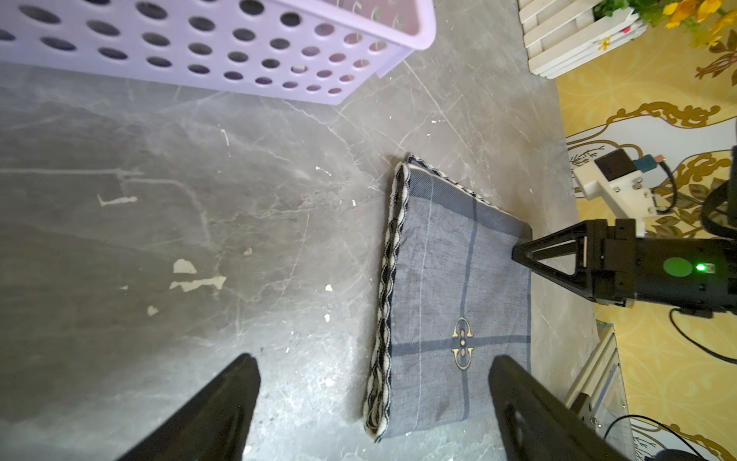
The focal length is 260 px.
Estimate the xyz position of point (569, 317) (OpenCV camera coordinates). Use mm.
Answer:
(315, 140, 409)

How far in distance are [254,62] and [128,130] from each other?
0.068 meters

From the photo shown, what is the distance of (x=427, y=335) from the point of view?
21.3 centimetres

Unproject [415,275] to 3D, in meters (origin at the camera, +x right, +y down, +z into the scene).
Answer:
(0.036, 0.040, 0.211)

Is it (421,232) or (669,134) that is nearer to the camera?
(421,232)

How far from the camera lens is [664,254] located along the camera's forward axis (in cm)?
22.2

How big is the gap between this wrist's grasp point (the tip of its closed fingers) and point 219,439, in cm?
5.1

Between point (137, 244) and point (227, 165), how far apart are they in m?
0.055

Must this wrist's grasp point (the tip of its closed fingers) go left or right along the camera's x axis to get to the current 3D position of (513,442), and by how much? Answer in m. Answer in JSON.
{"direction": "right", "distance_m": 0.045}

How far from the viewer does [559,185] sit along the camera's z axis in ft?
1.447

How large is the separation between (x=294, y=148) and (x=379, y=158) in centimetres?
7.2

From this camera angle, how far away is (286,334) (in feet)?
0.510

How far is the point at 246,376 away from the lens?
0.092 meters

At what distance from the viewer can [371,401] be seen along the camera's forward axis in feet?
0.588

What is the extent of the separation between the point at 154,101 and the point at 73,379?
0.121m

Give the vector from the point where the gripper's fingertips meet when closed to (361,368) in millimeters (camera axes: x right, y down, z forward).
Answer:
(-7, 46, 88)

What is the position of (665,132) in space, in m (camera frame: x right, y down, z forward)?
(0.503, -0.146, 0.439)

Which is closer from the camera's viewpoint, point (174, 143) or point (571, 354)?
point (174, 143)

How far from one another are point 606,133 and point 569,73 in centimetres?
13.7

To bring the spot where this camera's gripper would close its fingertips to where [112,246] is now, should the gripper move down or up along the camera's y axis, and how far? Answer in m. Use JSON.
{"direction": "up", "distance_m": 0.041}

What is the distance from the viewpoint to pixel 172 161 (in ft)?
0.432

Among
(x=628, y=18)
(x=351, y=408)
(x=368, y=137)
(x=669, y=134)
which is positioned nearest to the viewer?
(x=351, y=408)

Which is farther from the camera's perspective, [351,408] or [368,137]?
[368,137]

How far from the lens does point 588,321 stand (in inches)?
17.92

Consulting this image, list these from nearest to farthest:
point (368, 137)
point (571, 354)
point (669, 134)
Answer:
point (368, 137) → point (571, 354) → point (669, 134)

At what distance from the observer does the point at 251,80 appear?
0.453 feet

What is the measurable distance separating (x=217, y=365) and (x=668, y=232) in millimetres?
686
